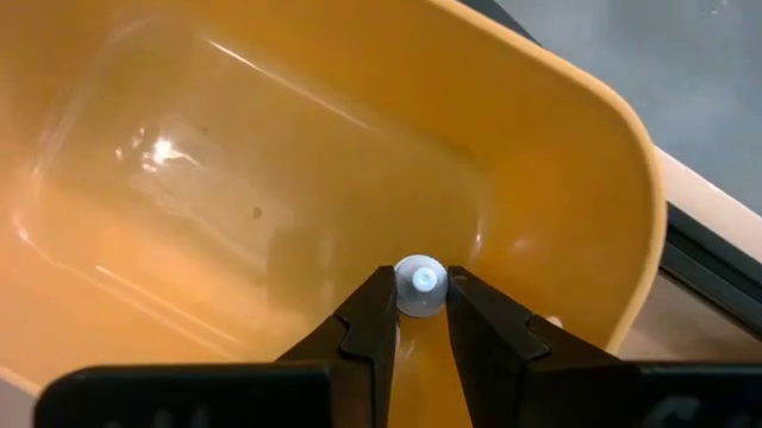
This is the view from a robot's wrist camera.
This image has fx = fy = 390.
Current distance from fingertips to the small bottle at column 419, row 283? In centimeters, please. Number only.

0.7

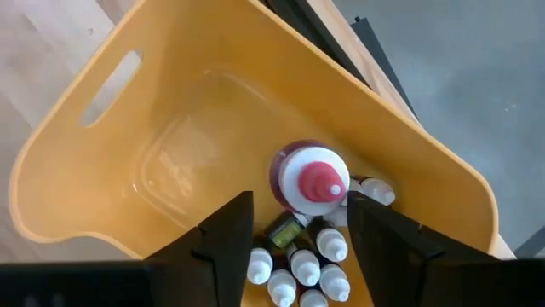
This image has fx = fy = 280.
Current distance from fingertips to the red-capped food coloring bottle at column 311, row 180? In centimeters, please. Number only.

1.3

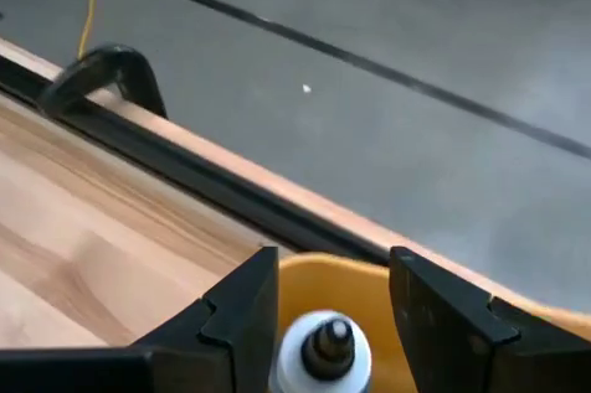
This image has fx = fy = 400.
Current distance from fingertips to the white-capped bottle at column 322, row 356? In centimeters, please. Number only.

2.5

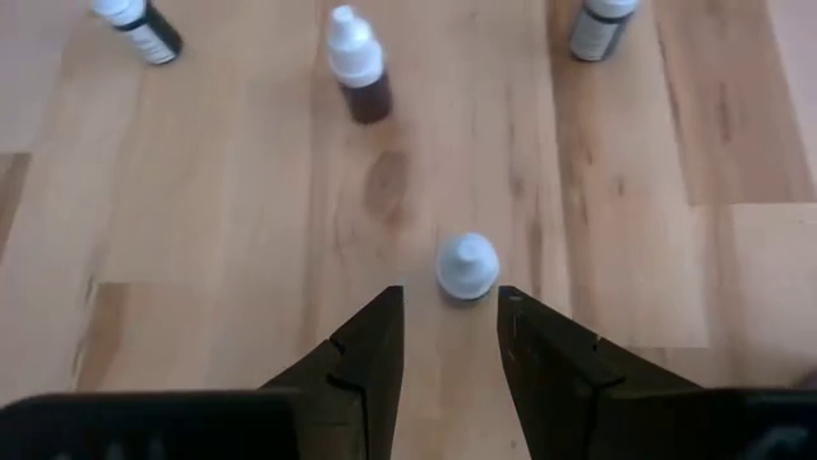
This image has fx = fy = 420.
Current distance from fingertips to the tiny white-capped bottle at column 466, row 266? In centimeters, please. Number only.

1.1

